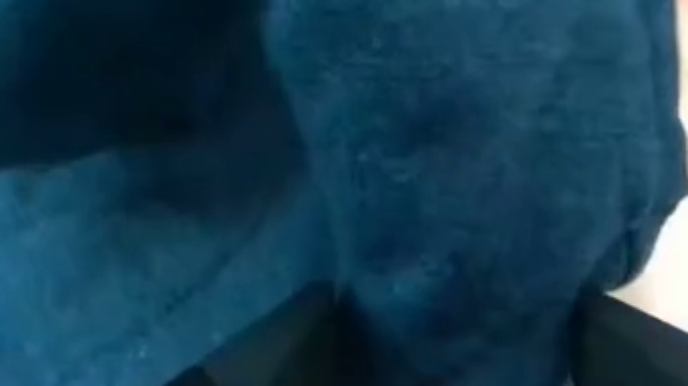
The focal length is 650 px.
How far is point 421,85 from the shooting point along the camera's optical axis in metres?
0.088

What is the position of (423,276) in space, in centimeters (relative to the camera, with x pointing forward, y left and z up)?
(9.2, -1.1, -1.2)

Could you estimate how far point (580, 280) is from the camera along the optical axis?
0.096 meters

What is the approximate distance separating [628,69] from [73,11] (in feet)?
0.298

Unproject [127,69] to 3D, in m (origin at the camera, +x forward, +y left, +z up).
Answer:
(0.130, 0.042, 0.024)

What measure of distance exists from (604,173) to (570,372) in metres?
0.033

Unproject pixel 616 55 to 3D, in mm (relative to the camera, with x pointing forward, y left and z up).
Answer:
(95, -41, 21)

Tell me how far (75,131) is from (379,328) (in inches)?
3.18

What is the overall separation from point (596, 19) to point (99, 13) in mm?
82

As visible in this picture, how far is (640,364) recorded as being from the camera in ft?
0.253

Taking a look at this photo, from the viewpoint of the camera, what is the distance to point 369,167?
91mm

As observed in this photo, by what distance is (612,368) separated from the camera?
85 millimetres

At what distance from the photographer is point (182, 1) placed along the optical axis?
11.8 centimetres

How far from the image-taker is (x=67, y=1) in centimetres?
11.1

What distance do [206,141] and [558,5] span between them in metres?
0.095

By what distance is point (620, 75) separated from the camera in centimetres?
9.5

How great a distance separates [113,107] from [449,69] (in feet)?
0.261

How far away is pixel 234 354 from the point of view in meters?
0.079
